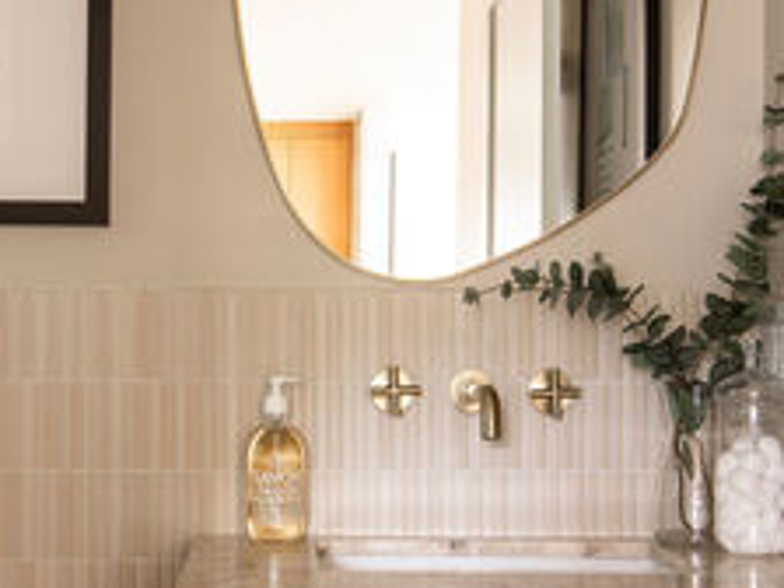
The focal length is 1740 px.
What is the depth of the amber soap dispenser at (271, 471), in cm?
212.5
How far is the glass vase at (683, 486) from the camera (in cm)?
209.6
